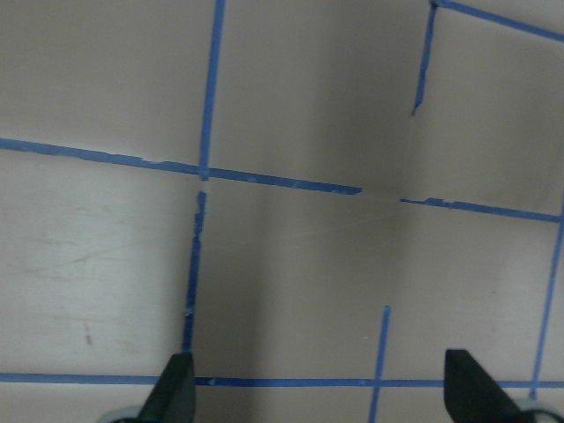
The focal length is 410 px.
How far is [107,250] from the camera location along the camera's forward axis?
432 mm

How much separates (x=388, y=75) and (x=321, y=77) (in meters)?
0.083

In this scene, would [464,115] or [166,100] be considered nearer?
[166,100]

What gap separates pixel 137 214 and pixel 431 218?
0.351 meters

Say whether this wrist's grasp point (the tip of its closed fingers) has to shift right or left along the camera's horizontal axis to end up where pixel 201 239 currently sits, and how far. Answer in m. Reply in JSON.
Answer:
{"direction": "left", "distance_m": 0.104}

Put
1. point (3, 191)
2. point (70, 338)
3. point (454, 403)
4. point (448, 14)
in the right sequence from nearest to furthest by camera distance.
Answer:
point (454, 403), point (3, 191), point (70, 338), point (448, 14)

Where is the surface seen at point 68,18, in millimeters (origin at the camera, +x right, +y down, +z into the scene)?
(-211, -191, 398)

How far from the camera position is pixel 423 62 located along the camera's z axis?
49.0cm

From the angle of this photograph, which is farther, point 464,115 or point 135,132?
point 464,115

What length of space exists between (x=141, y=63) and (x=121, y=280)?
0.229 meters

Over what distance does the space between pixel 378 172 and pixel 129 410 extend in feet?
1.296

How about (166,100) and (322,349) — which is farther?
(322,349)

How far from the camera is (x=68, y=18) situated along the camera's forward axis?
1.307ft

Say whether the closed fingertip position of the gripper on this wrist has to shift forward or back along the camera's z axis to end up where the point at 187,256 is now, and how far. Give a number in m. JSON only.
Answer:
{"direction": "forward", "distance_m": 0.291}

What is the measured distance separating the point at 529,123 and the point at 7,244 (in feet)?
2.063

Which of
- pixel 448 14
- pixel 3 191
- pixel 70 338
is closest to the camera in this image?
pixel 3 191

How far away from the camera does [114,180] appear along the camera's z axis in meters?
0.425

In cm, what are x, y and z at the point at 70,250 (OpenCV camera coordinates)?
(-22.2, 3.9, 42.3)

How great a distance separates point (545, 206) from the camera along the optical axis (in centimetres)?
55.4

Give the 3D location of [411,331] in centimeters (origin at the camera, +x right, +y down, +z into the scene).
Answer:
(16.3, 15.3, 52.7)

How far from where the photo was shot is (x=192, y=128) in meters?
0.437

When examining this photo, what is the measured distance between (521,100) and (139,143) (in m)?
0.473

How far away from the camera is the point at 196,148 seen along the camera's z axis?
0.440 metres

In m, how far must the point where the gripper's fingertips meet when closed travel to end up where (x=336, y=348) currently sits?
0.366

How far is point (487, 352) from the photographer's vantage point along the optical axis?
55.8 centimetres

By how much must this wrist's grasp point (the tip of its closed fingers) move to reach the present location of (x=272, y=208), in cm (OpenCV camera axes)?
(-2.6, -6.3, 30.7)

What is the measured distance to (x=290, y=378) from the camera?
49.6 centimetres
